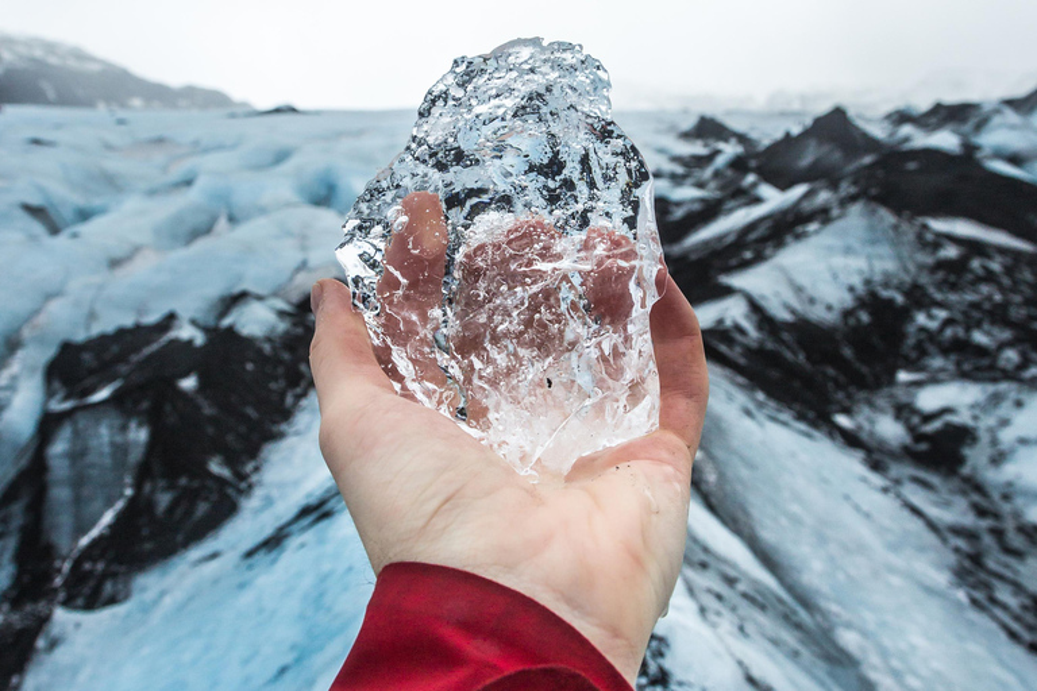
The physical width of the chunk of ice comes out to 8.9cm.
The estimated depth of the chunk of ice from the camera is 17.2cm.
